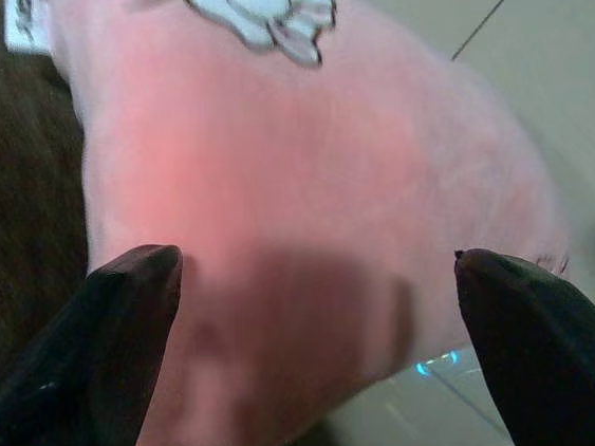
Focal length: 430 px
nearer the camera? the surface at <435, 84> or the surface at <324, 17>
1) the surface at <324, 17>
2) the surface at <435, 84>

1

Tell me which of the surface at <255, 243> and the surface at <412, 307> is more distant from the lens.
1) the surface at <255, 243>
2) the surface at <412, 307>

2

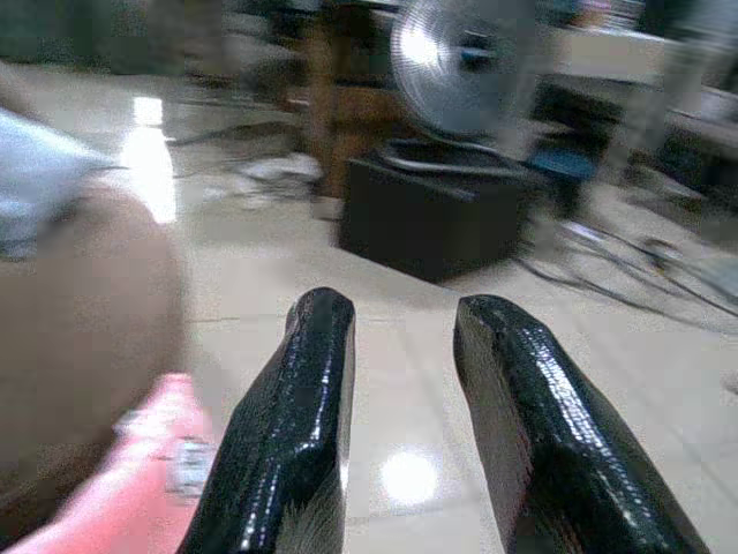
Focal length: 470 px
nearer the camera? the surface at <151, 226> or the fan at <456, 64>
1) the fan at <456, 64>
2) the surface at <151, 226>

2

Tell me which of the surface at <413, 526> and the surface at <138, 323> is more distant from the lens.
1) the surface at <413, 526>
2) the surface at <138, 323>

1

